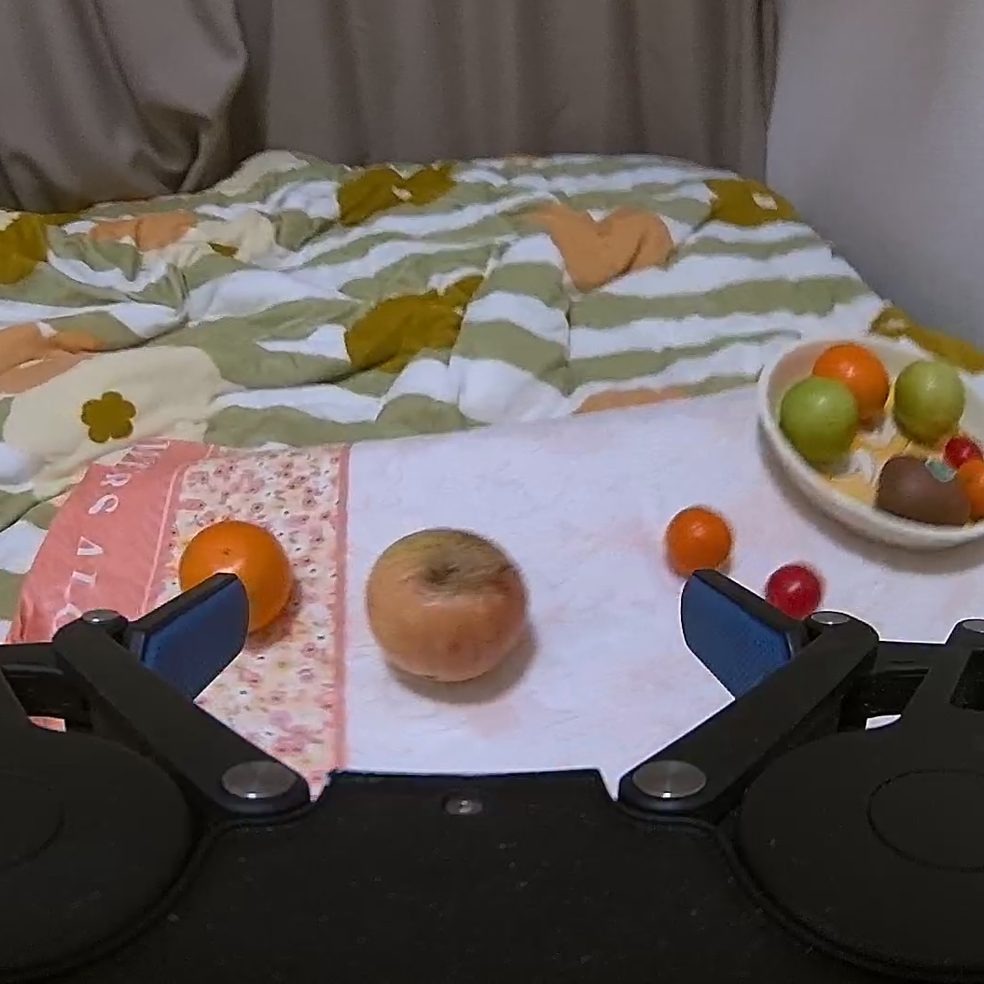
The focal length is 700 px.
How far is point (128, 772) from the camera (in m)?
0.06
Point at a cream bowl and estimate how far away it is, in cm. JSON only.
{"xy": [831, 495], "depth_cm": 34.6}
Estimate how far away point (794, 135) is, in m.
1.25
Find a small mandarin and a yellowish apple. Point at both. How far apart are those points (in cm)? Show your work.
Small mandarin: at (698, 539), depth: about 34.0 cm
Yellowish apple: at (446, 604), depth: about 28.0 cm
Gap across the image: about 12.7 cm
Depth gap = 34.0 - 28.0 = 6.0 cm
Straight-line distance = sqrt(gap across the image^2 + depth gap^2) = sqrt(12.7^2 + 6.0^2) = 14.0 cm
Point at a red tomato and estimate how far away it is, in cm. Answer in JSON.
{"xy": [794, 590], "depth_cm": 31.6}
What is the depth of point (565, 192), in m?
1.20
